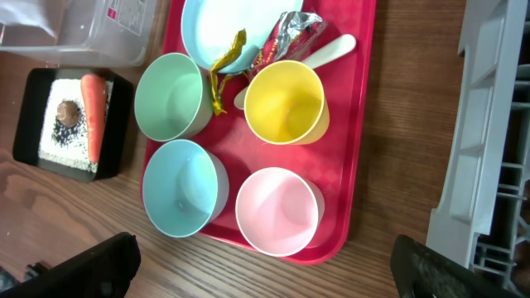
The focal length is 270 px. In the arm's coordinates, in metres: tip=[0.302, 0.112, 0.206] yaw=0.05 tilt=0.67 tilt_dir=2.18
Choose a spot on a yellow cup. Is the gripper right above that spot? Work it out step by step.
Yellow cup: pixel (286, 104)
Going straight down, the gripper lands at: (339, 205)
Gap right in the picture ≈ -0.053 m
Gap up in the picture ≈ 0.110 m
Picture right, in the arm's axes = (cos(yaw), sin(yaw)) = (cos(0.05), sin(0.05)) = (0.999, 0.050)
Picture up, in the arm's axes = (-sin(yaw), cos(yaw)) = (-0.050, 0.999)
Move = gap right × picture right + gap up × picture up = -0.053 × (0.999, 0.050) + 0.110 × (-0.050, 0.999) = (-0.058, 0.107) m
Target = tip + move = (0.302, 0.112) + (-0.058, 0.107) = (0.244, 0.219) m
Distance to move = √((-0.058)² + 0.107²) = 0.122 m
Lined up (within 0.02 m)? 0.122 ≥ 0.02, so no
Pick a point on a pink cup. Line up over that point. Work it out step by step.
Pink cup: pixel (280, 199)
Going straight down, the gripper lands at: (339, 205)
Gap right in the picture ≈ -0.065 m
Gap up in the picture ≈ 0.005 m
Picture right, in the arm's axes = (cos(yaw), sin(yaw)) = (cos(0.05), sin(0.05)) = (0.999, 0.050)
Picture up, in the arm's axes = (-sin(yaw), cos(yaw)) = (-0.050, 0.999)
Move = gap right × picture right + gap up × picture up = -0.065 × (0.999, 0.050) + 0.005 × (-0.050, 0.999) = (-0.065, 0.002) m
Target = tip + move = (0.302, 0.112) + (-0.065, 0.002) = (0.237, 0.114) m
Distance to move = √((-0.065)² + 0.002²) = 0.065 m
Lined up before moving (within 0.02 m)? 0.065 ≥ 0.02, so no
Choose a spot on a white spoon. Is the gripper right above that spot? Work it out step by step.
White spoon: pixel (341, 45)
Going straight down, the gripper lands at: (339, 205)
Gap right in the picture ≈ 0.008 m
Gap up in the picture ≈ 0.175 m
Picture right, in the arm's axes = (cos(yaw), sin(yaw)) = (cos(0.05), sin(0.05)) = (0.999, 0.050)
Picture up, in the arm's axes = (-sin(yaw), cos(yaw)) = (-0.050, 0.999)
Move = gap right × picture right + gap up × picture up = 0.008 × (0.999, 0.050) + 0.175 × (-0.050, 0.999) = (-0.001, 0.175) m
Target = tip + move = (0.302, 0.112) + (-0.001, 0.175) = (0.301, 0.287) m
Distance to move = √((-0.001)² + 0.175²) = 0.175 m
Lined up (within 0.02 m)? 0.175 ≥ 0.02, so no
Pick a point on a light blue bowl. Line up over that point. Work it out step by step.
Light blue bowl: pixel (185, 189)
Going straight down, the gripper lands at: (339, 205)
Gap right in the picture ≈ -0.215 m
Gap up in the picture ≈ 0.014 m
Picture right, in the arm's axes = (cos(yaw), sin(yaw)) = (cos(0.05), sin(0.05)) = (0.999, 0.050)
Picture up, in the arm's axes = (-sin(yaw), cos(yaw)) = (-0.050, 0.999)
Move = gap right × picture right + gap up × picture up = -0.215 × (0.999, 0.050) + 0.014 × (-0.050, 0.999) = (-0.215, 0.003) m
Target = tip + move = (0.302, 0.112) + (-0.215, 0.003) = (0.087, 0.115) m
Distance to move = √((-0.215)² + 0.003²) = 0.215 m
Lined up before moving (within 0.02 m)? 0.215 ≥ 0.02, so no
